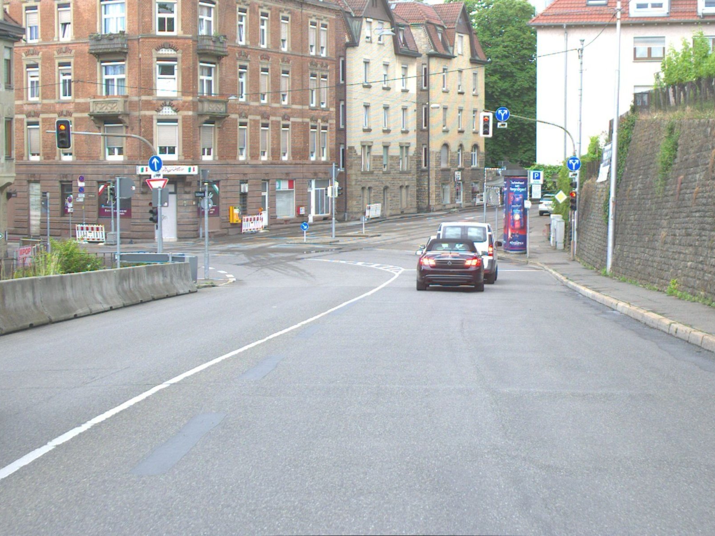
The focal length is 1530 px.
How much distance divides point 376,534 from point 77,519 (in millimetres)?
1636

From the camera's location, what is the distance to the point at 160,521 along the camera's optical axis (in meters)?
8.17

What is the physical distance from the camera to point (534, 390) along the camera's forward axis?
15.0 metres

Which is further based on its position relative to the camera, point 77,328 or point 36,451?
point 77,328

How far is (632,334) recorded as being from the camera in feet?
77.6

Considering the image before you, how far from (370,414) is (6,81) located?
60844 millimetres

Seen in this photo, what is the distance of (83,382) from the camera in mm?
15462

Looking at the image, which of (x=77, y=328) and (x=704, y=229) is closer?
(x=77, y=328)

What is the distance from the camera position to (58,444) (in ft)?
36.0

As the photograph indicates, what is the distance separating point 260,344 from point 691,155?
20.6 meters

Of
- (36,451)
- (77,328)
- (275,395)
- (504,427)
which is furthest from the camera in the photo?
(77,328)

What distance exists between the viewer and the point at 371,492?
9.07 metres

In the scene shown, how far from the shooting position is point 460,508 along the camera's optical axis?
8635mm

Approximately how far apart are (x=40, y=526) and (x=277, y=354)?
33.5 ft

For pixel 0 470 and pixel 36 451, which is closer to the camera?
pixel 0 470

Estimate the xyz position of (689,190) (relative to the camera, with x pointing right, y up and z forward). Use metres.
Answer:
(7.96, 1.85, 36.57)

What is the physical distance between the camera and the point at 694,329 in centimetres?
2289

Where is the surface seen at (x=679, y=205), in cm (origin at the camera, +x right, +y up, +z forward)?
(801, 155, 3803)

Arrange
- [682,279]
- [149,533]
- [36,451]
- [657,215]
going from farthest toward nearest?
1. [657,215]
2. [682,279]
3. [36,451]
4. [149,533]

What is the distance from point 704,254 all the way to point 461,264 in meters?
8.58

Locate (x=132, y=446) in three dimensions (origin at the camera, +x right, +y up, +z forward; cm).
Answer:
(-158, -125, 1080)

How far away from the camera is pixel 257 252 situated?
69.1 metres

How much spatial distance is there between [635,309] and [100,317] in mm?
10741
